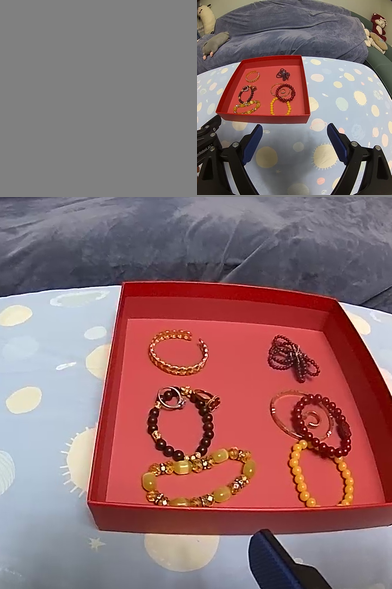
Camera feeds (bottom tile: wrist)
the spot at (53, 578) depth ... 171 mm
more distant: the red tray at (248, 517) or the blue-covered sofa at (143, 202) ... the blue-covered sofa
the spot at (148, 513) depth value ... 173 mm
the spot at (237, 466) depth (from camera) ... 244 mm
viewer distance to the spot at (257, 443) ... 260 mm
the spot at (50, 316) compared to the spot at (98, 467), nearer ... the spot at (98, 467)
